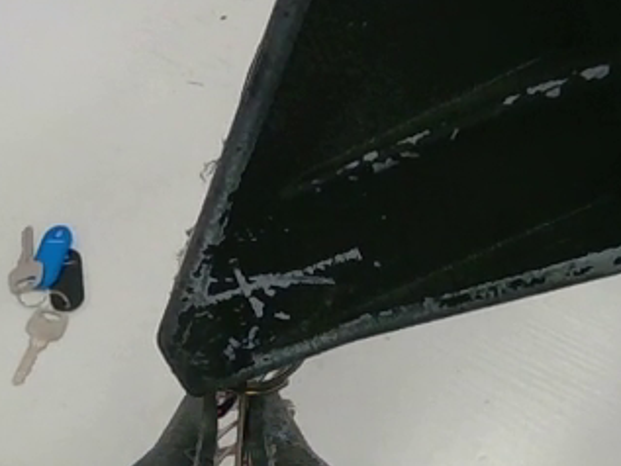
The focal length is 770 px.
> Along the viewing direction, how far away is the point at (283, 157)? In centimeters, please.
It's roughly 10.6cm from the lens.
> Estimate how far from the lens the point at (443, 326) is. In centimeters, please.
45.4cm, roughly.
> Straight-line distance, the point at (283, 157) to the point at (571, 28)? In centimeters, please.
3.9cm
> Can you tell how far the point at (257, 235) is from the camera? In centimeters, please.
It's about 11.0cm away.
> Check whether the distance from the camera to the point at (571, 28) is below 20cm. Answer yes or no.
yes
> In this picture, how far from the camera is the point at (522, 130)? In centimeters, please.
It's about 10.0cm away.
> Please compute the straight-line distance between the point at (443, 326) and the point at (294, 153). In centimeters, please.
36.4cm
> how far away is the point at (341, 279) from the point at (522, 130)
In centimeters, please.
approx 3.1cm
